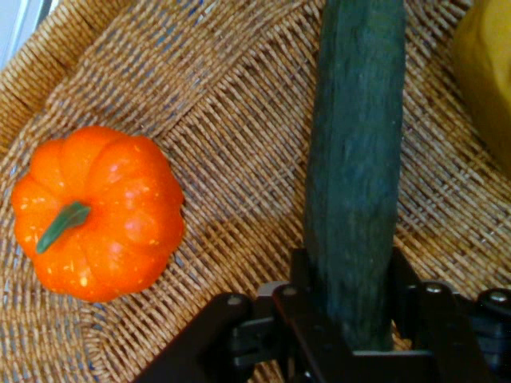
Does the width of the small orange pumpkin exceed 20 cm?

No

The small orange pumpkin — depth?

21.4 cm

